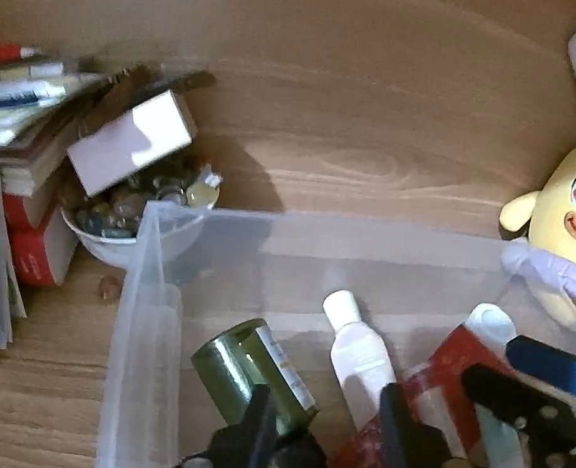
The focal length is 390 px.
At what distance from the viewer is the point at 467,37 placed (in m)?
0.250

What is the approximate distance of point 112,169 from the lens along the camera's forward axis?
0.684ft

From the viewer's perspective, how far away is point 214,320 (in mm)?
235

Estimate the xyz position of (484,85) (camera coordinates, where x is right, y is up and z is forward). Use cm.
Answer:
(15.7, 13.1, 27.5)

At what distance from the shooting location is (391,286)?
0.248 metres

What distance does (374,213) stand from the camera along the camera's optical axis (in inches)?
13.63

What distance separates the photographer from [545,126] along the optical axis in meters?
0.297

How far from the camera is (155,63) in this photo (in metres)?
0.246

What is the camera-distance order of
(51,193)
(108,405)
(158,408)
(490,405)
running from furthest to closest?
(51,193)
(158,408)
(490,405)
(108,405)

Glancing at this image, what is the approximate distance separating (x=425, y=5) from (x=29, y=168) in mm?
275

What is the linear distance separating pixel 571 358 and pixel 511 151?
24.1cm

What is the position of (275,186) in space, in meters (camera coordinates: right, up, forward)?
(-0.010, 0.040, 0.320)

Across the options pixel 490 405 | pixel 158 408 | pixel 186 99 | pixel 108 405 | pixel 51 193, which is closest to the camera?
pixel 108 405

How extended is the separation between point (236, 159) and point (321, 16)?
12.8cm

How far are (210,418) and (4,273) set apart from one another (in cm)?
15.2

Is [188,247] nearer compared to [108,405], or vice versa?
[108,405]

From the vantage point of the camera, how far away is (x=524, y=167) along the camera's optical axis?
0.326 metres

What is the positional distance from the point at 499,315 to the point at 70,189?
0.306 m

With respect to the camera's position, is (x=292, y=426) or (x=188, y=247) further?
(x=188, y=247)

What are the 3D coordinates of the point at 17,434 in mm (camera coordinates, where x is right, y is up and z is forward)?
(-152, -98, 150)

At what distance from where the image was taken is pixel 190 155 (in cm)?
26.7

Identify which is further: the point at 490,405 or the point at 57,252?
the point at 57,252

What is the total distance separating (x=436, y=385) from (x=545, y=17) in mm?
305
